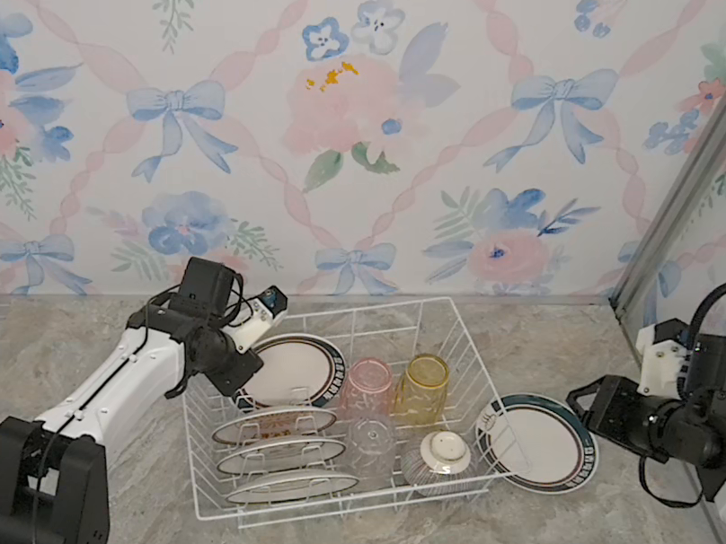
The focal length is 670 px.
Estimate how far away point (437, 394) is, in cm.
98.4
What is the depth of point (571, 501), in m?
0.973
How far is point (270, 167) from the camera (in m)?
1.064
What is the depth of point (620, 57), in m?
0.926
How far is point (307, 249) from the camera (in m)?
1.188
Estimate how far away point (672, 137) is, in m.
1.016
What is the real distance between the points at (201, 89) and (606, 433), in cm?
69.7
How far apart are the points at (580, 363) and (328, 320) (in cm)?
43.5
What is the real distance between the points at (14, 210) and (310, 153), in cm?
49.9
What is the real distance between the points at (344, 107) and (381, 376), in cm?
40.1
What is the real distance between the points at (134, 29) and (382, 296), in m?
0.629
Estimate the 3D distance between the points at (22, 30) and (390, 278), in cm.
71.4
